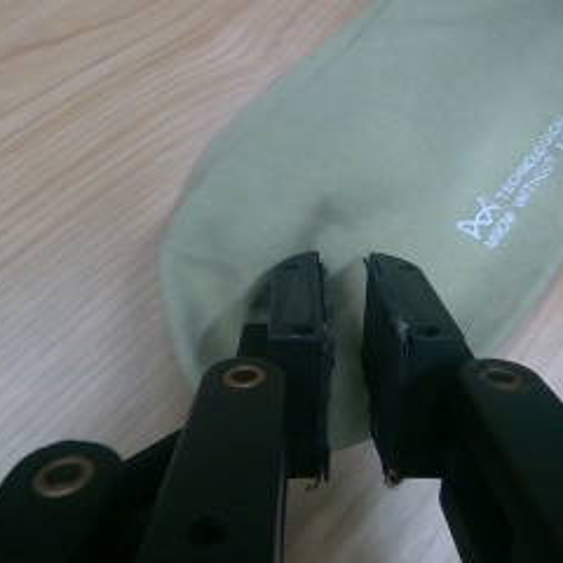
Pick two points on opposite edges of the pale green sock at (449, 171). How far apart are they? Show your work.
Real size ≈ 8.3 cm
Edge pixels: (312, 57), (559, 263)
Apparent size = √((559 - 312)² + (263 - 57)²) = 322 px
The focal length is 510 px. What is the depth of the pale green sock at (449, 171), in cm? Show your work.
Depth = focal length · real size / apparent size = 510 · 8.3 / 322 = 13.1 cm
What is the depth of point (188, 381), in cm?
10.4
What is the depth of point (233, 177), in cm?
10.7
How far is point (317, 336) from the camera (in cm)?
7.2
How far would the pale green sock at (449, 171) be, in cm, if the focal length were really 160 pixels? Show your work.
Depth = focal length · real size / apparent size = 160 · 8.3 / 322 = 4.1 cm
